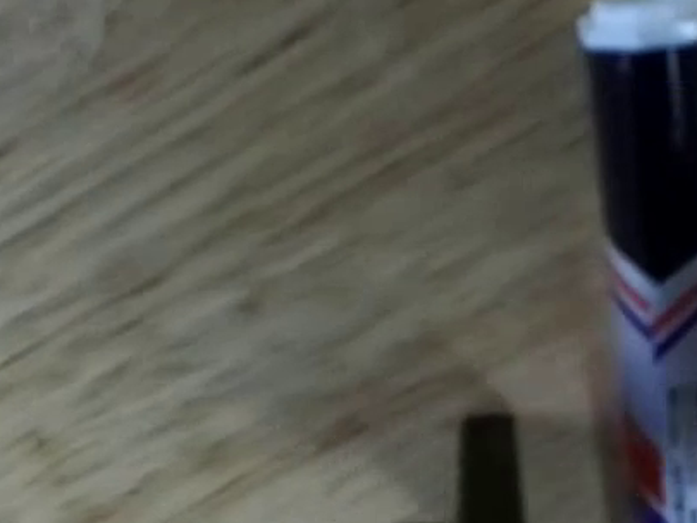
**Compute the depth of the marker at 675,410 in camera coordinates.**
5.7 inches

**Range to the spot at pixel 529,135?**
5.9 inches

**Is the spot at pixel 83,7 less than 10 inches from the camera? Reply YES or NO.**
YES

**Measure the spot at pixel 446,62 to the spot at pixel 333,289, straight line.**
1.3 inches

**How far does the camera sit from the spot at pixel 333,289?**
6.3 inches

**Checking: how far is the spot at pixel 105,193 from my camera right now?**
6.2 inches

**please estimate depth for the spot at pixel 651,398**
5.7 inches

